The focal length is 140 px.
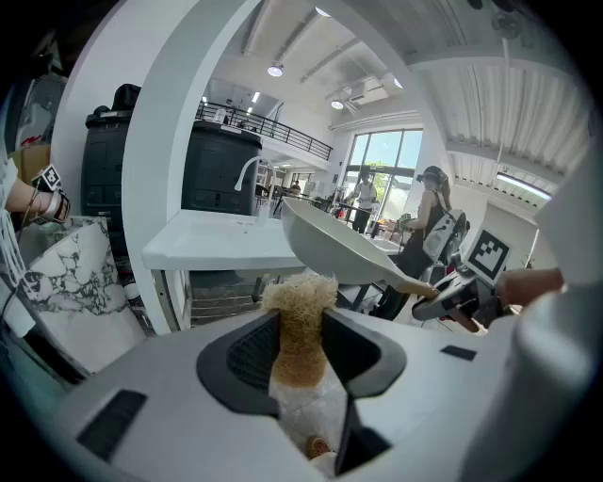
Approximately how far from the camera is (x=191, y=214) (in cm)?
60.9

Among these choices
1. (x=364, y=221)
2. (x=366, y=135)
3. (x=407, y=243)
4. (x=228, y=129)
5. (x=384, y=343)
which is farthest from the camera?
(x=366, y=135)

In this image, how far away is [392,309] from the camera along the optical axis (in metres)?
1.152

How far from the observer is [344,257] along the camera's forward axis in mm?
209

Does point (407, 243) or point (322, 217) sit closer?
point (322, 217)

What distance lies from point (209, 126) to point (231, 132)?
0.440 ft

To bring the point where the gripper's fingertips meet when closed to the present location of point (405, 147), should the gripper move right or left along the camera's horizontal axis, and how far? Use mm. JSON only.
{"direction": "right", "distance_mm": 3661}

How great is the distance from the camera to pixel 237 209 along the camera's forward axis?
0.967 meters

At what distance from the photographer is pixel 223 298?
32.69 inches

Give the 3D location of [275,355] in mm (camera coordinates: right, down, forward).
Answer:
(-20, 94, 96)

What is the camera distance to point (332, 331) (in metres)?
0.094

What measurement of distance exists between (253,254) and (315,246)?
26.6cm

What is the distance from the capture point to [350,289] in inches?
55.93

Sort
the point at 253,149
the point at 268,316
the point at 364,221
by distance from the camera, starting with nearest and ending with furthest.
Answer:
the point at 268,316 → the point at 253,149 → the point at 364,221

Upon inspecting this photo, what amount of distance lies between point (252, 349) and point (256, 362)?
1.3cm

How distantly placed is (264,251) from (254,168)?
0.754 metres

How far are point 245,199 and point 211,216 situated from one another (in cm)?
35.7

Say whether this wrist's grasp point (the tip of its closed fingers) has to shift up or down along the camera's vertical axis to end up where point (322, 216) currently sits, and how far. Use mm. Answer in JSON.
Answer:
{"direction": "up", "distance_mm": 119}

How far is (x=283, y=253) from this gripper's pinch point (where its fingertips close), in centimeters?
38.0

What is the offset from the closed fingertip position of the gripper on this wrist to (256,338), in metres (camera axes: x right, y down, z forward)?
(-0.035, 0.008, -0.035)

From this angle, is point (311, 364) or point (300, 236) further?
point (300, 236)

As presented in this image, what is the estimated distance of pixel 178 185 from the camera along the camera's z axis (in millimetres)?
538

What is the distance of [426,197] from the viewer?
2.890ft

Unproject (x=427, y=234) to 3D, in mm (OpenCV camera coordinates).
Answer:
(1004, -38, 902)

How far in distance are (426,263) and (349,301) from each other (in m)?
0.767

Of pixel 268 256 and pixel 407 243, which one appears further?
pixel 407 243

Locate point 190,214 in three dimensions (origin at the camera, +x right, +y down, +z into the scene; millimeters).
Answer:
(-547, -128, 603)
